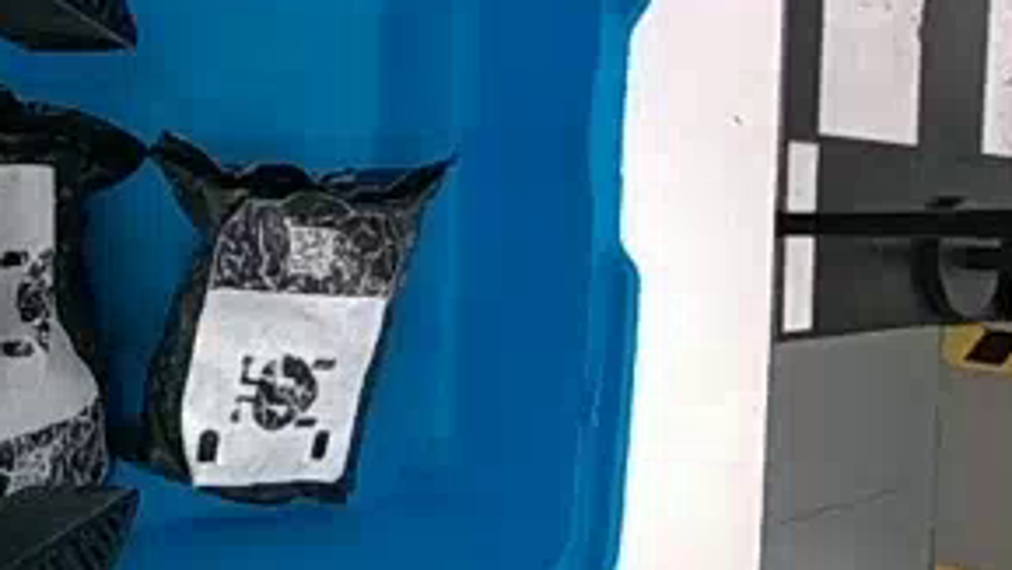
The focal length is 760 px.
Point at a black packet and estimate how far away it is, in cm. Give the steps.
Location: (274, 326)
Opposite edges: (268, 500), (301, 173)
Size in pixels = sqrt((301 - 268)^2 + (500 - 173)^2) = 329 px
Physical size ≈ 10.0 cm
Depth = focal length * physical size / size in pixels = 760 * 10.0 / 329 = 23.1 cm
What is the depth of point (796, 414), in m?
1.68
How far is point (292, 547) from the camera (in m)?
0.25
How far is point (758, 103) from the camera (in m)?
0.40
